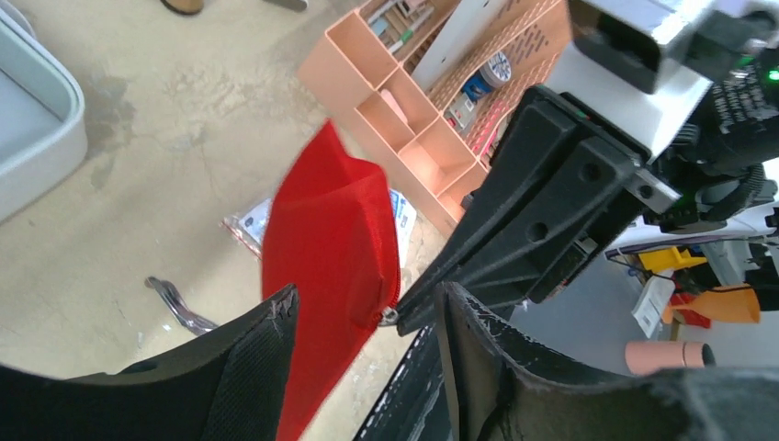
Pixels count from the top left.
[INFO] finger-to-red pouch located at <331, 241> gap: 0.06 m
